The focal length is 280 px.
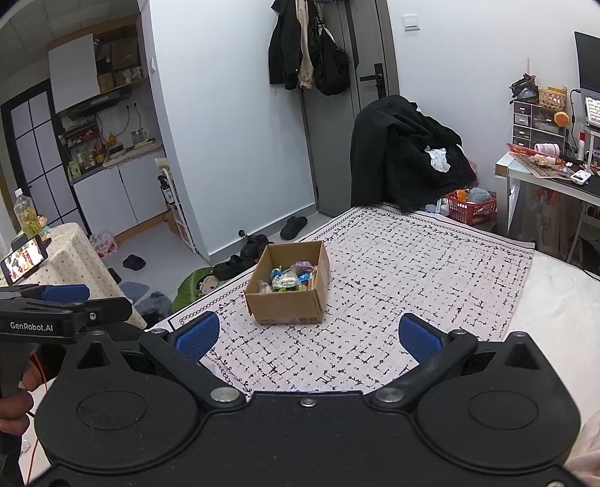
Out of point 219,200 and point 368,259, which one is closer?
point 368,259

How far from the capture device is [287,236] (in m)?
1.85

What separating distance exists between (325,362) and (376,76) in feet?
4.48

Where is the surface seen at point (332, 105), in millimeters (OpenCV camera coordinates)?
(152, -877, 1560)

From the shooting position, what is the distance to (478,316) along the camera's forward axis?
1.609ft

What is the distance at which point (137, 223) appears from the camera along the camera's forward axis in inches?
92.16

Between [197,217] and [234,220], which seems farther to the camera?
[234,220]

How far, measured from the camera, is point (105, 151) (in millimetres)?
2150

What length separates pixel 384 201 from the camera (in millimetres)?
995

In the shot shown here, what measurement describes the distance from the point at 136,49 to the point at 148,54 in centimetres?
132.2

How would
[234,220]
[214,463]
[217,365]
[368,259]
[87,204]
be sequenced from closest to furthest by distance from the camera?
[214,463] < [217,365] < [368,259] < [234,220] < [87,204]

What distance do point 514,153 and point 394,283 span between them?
0.62 m

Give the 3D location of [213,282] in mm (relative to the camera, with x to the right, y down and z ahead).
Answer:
(-543, 201, 1530)

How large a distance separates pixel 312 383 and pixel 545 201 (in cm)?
101.6

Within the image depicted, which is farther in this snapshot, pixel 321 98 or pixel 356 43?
pixel 321 98

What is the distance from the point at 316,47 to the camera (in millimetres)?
1270

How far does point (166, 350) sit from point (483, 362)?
3.93 inches

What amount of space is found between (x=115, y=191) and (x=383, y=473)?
2.79 meters

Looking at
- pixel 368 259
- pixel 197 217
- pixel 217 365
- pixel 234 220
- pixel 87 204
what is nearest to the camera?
pixel 217 365

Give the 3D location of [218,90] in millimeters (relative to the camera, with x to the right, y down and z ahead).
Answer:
(-509, -896, 1356)

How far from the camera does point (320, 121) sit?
5.602 ft

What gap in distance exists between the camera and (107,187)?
2031 millimetres

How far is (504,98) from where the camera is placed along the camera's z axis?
79.7 centimetres
